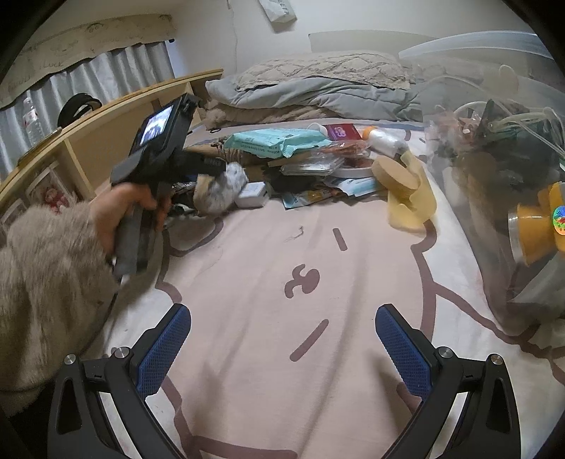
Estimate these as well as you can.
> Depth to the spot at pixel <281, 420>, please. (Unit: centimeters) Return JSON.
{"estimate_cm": 10}
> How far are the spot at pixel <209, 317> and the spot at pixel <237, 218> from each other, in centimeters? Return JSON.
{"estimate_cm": 15}
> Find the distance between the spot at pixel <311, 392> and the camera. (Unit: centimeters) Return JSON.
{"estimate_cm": 11}
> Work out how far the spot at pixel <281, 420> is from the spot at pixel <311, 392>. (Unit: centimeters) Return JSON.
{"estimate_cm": 3}
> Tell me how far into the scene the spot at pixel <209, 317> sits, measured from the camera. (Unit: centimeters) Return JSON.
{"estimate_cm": 17}
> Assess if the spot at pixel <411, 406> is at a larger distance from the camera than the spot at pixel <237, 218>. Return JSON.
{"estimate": false}
